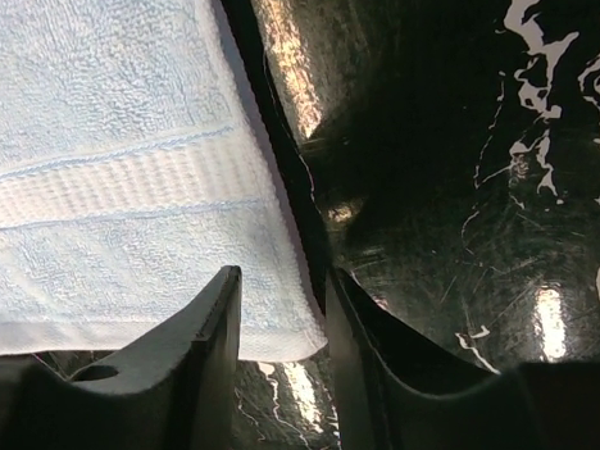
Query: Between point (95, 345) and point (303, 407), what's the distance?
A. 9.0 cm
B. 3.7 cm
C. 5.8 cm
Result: A.
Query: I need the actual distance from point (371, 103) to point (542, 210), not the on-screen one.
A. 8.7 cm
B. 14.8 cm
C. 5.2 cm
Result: C.
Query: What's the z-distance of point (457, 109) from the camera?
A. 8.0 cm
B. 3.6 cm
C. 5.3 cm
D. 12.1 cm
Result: D.
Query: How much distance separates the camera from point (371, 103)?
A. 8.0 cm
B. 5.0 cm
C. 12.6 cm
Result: C.
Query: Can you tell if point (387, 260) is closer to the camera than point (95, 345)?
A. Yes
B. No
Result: A.
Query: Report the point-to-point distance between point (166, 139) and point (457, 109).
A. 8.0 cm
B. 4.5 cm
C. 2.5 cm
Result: A.
